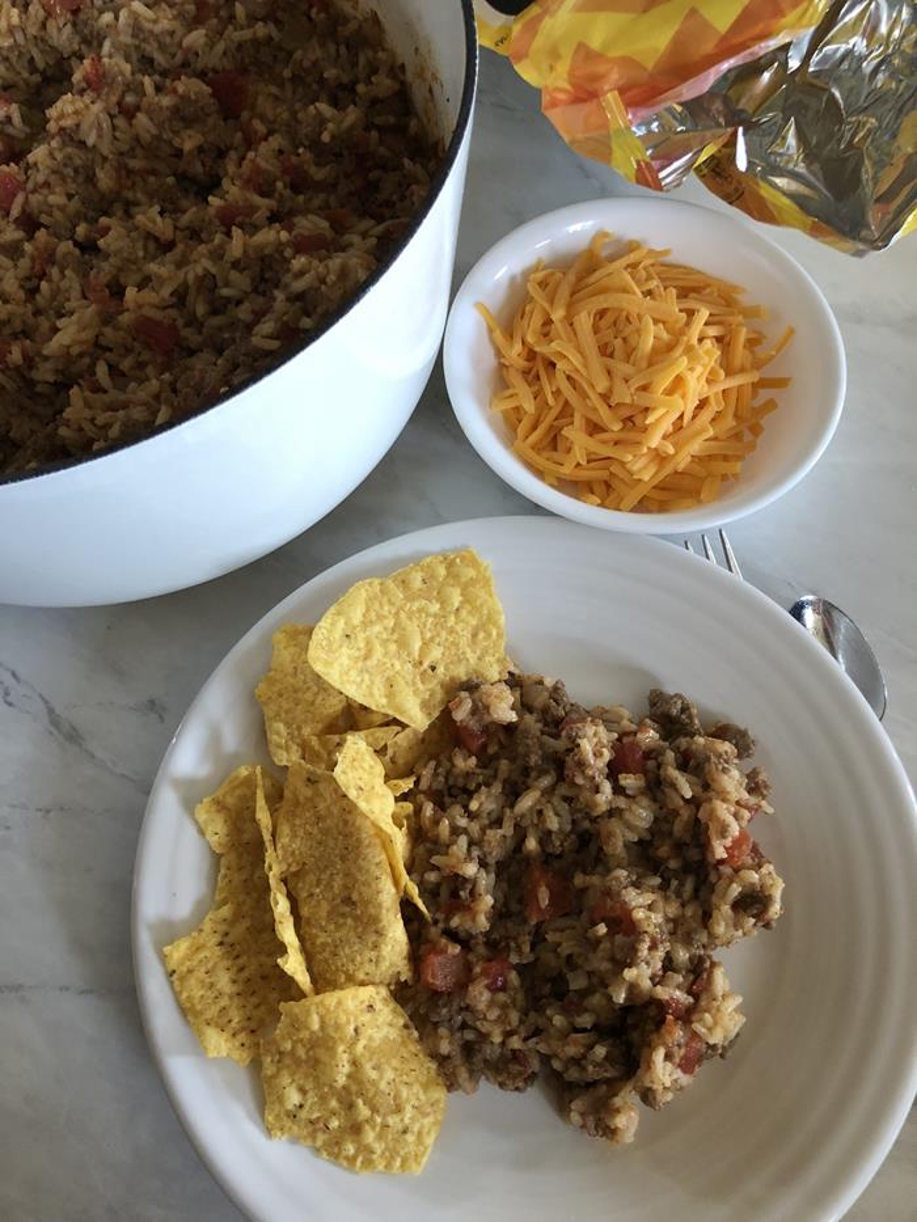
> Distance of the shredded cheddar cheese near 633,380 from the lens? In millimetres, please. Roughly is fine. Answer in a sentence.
It's roughly 495 mm from the lens.
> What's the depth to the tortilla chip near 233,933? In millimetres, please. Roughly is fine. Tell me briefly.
Somewhere near 458 mm.
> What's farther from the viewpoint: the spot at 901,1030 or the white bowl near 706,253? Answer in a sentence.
The white bowl near 706,253, it's more distant.
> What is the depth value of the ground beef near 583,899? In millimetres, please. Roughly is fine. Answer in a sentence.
The depth is 462 mm.
